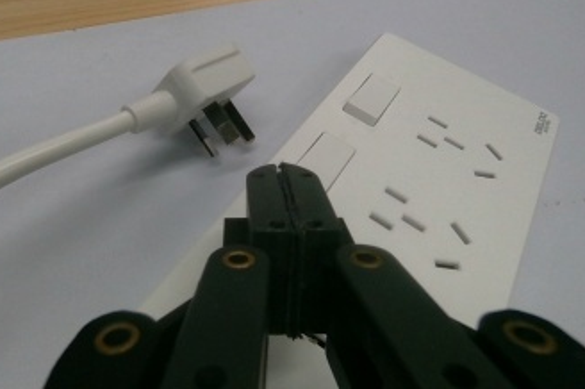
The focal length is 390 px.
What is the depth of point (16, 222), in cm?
13.9
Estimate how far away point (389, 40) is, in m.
0.182
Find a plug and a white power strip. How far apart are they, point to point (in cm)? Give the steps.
Plug: pixel (198, 88), depth ≈ 13.6 cm
White power strip: pixel (423, 145), depth ≈ 14.6 cm
Offset in the image plane ≈ 8.6 cm
Depth offset = 14.6 − 13.6 = 1.0 cm
Distance = √(offset in the image plane² + depth offset²) = √(8.6² + 1.0²) = 8.7 cm
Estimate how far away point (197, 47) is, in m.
0.202
